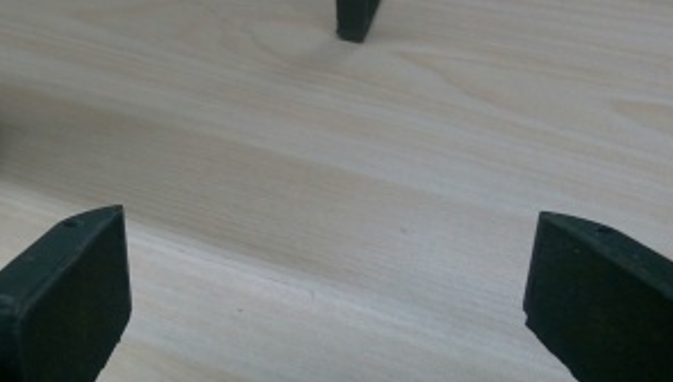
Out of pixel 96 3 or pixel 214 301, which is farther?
pixel 96 3

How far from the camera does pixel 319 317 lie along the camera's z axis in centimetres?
16.2

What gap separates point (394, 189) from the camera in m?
0.192

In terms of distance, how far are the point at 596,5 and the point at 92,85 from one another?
9.83 inches

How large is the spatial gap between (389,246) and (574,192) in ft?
0.242

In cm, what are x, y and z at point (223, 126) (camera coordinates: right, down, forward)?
(-4.8, -2.7, 20.6)

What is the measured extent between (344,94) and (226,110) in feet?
0.171

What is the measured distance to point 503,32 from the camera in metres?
0.250

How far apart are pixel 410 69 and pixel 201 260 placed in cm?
13.0

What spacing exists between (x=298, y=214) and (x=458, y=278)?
6.0cm

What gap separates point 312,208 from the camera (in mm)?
185

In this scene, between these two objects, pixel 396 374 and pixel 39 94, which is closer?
pixel 396 374

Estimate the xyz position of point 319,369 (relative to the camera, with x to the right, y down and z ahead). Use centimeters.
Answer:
(-0.6, 5.5, 15.2)

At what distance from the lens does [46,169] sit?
18.9 cm

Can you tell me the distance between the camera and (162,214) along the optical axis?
0.179m

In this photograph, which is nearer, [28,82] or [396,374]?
[396,374]

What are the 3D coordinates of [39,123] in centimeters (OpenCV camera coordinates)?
(-12.9, -2.9, 20.1)

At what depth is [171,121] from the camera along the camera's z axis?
0.206 metres

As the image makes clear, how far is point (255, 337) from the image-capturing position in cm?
15.6

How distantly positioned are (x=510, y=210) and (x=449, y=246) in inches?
1.13

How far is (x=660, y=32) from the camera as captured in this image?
252 millimetres
